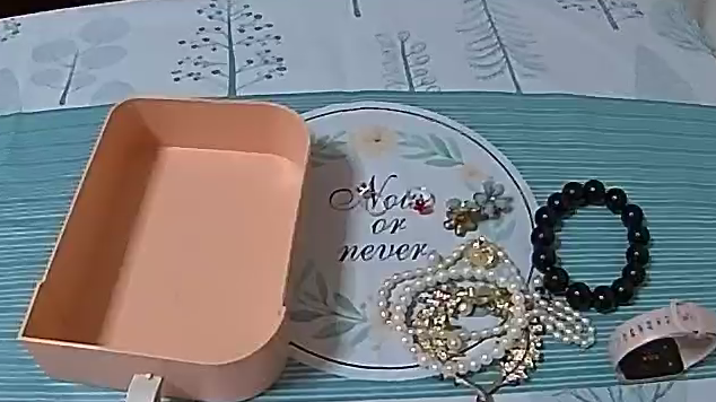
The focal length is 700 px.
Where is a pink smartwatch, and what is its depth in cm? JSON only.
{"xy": [686, 322], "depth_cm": 31.7}
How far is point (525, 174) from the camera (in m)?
0.436
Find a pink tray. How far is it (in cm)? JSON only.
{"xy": [165, 277], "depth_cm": 40.5}
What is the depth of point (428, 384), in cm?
36.5
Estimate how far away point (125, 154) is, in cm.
43.2
